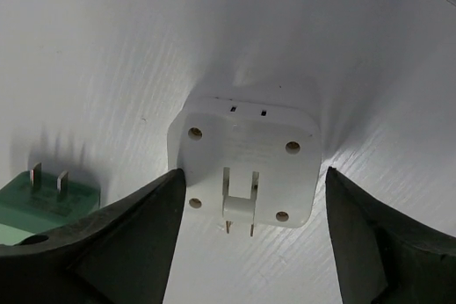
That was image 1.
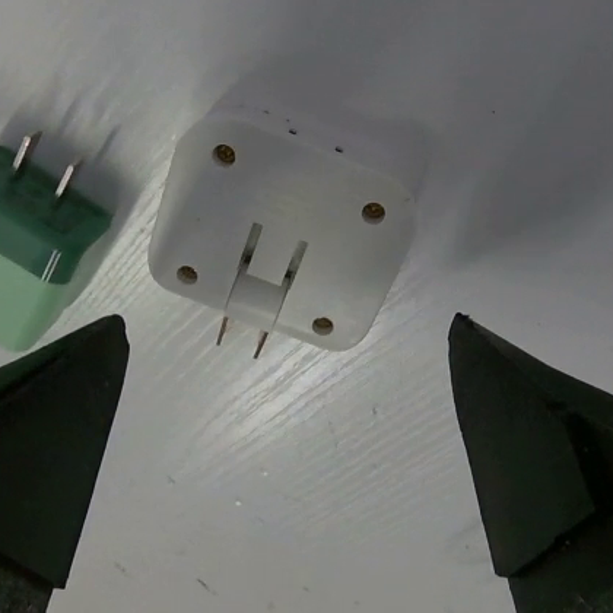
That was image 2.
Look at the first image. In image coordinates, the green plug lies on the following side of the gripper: left.
